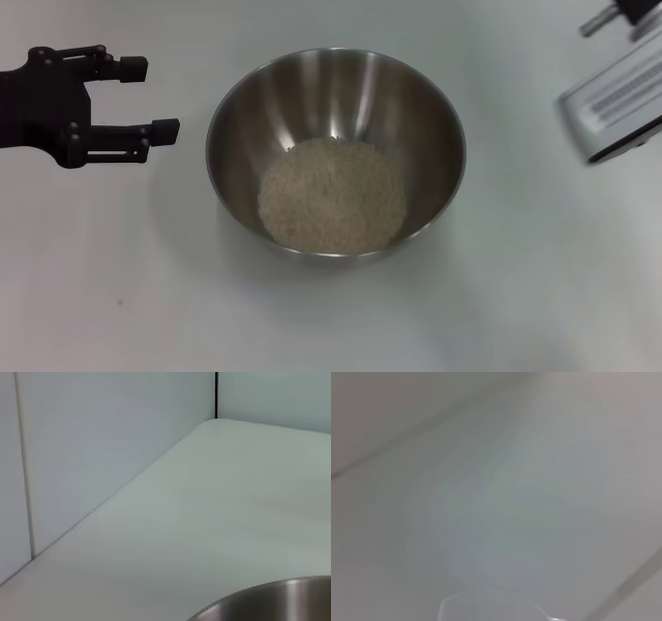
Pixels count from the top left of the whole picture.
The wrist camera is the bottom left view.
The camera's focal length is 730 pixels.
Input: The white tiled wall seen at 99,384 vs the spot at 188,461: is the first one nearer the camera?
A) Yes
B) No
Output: A
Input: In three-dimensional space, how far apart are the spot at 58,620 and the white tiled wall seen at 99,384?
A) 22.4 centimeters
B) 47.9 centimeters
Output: A
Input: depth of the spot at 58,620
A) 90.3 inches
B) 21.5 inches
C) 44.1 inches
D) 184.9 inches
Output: B
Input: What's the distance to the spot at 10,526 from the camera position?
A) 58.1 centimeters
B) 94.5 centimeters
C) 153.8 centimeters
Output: A
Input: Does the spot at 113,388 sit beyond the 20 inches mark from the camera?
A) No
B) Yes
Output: B
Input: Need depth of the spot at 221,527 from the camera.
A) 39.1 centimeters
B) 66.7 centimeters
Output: B
